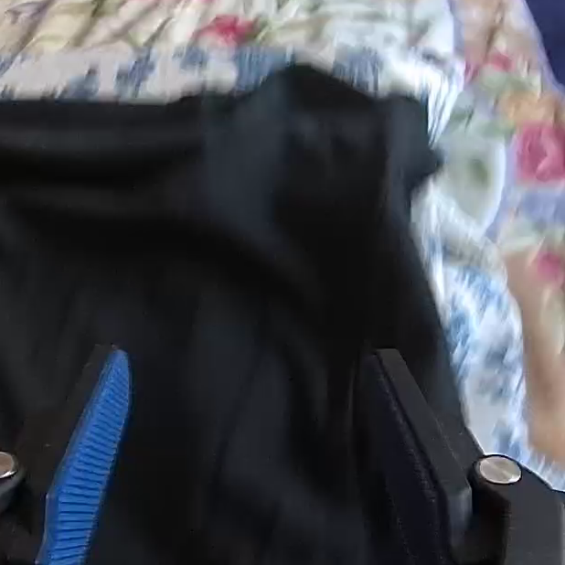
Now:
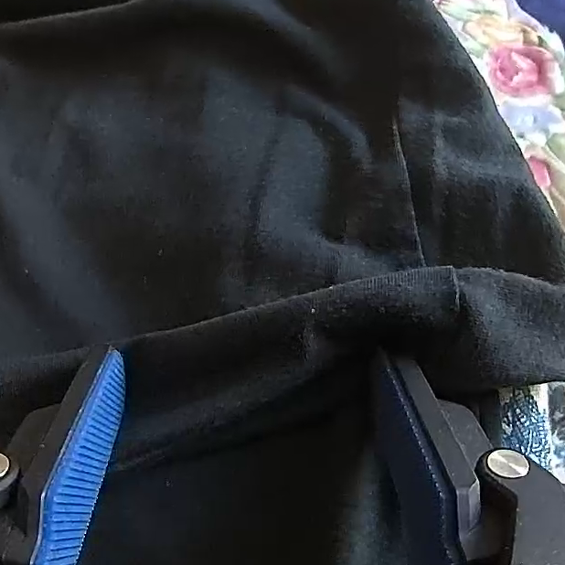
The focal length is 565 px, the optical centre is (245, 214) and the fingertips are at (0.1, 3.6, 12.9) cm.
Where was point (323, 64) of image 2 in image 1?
[309, 287]
